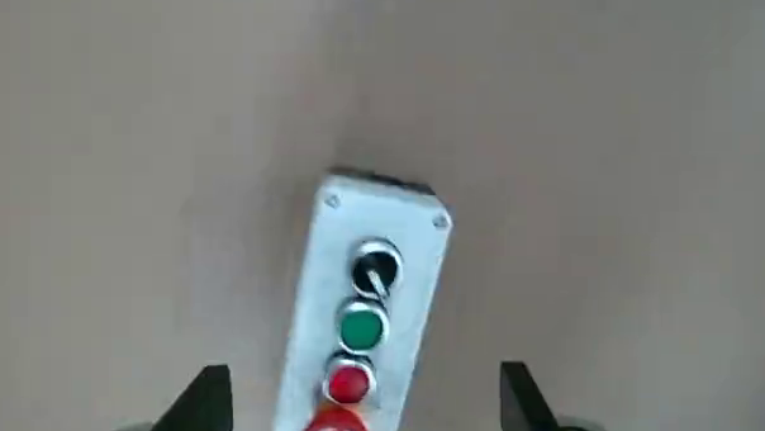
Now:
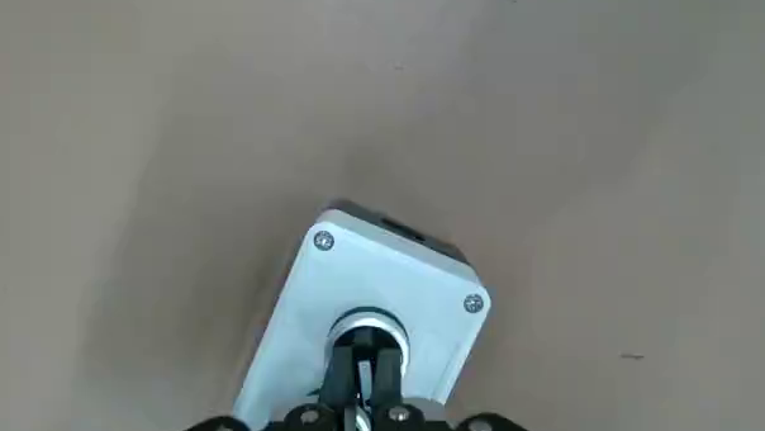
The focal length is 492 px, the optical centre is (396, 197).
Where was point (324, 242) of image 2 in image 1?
[334, 202]
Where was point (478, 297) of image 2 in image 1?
[443, 218]
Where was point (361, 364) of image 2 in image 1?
[369, 273]
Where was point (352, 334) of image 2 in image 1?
[361, 258]
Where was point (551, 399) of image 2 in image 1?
[516, 281]
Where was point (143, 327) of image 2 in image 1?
[211, 285]
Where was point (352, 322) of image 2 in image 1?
[361, 251]
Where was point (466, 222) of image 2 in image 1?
[432, 165]
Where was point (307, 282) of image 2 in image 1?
[327, 229]
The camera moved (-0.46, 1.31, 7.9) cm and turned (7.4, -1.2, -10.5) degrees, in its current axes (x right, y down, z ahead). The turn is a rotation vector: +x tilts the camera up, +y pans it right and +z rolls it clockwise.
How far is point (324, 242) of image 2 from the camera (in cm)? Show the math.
Match in image 1: (334, 202)
Lens distortion: small
Corrected for the turn = (334, 202) rotated by (-7.4, 1.2, 10.5) degrees = (338, 255)
Shift in x = 338 - 324 = 14 px
Pixels from centre = 338 - 396 = -58 px
Depth = (focal length · move right - pixels from centre · move ahead) / shift = (492 · (-0.46) - (-58) · 7.9) / 14 = (-226.32 - (-458.2)) / 14 = 231.88 / 14 = 16.6 cm
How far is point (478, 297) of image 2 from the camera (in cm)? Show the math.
Match in image 1: (443, 218)
Lens distortion: small
Corrected for the turn = (443, 218) rotated by (-7.4, 1.2, 10.5) degrees = (444, 292)
Shift in x = 444 - 478 = -34 px
Pixels from centre = 444 - 396 = 48 px
Depth = (focal length · move right - pixels from centre · move ahead) / shift = (492 · (-0.46) - 48 · 7.9) / (-34) = (-226.32 - 379.2) / (-34) = -605.52 / (-34) = 17.8 cm
